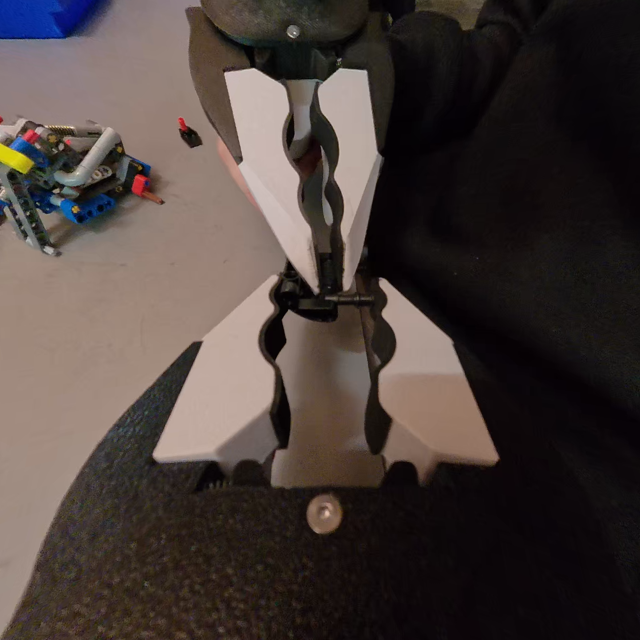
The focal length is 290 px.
> Guess how far the spot at (84, 157) is from the lens. Round it.
21 centimetres, roughly.
> Which sits further from the lens, the spot at (249, 399) or the spot at (138, 527)?
The spot at (249, 399) is further.
> which one closer to camera, the spot at (530, 216) or the spot at (208, 115)?
The spot at (208, 115), by the look of it.
> What is the distance between the camera and the spot at (15, 177)? Round it.
Close to 18 centimetres.
> Estimate the distance between the camera and the spot at (599, 418). Round it.
Roughly 14 centimetres.
